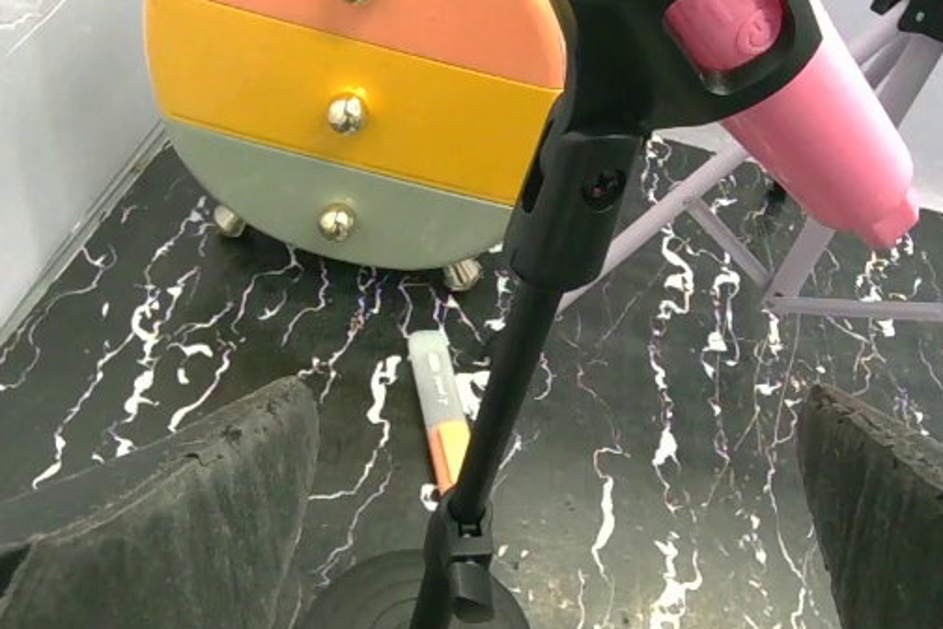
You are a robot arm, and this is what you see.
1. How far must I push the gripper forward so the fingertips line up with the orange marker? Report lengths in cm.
21.9 cm more.
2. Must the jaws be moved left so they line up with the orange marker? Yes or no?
Yes
